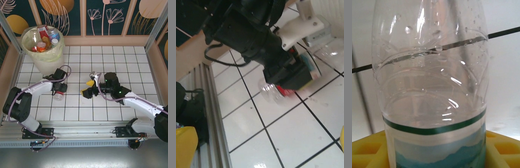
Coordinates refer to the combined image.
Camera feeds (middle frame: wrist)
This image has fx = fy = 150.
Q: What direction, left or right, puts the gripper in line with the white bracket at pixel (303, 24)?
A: Right
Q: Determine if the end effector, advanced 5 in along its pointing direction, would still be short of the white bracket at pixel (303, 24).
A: Yes
